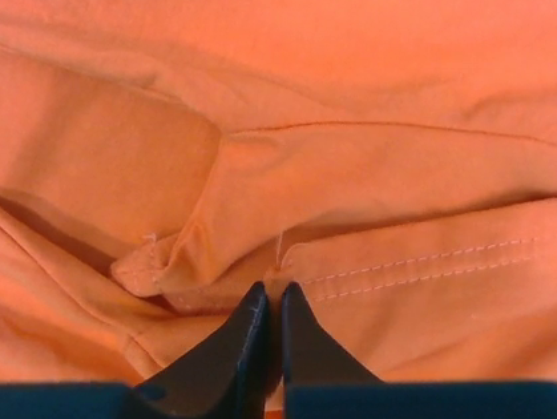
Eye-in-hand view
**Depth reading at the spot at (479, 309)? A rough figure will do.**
170 mm

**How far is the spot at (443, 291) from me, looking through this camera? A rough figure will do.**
169 mm

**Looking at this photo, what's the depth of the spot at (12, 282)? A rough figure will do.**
165 mm

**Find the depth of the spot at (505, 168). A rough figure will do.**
165 mm

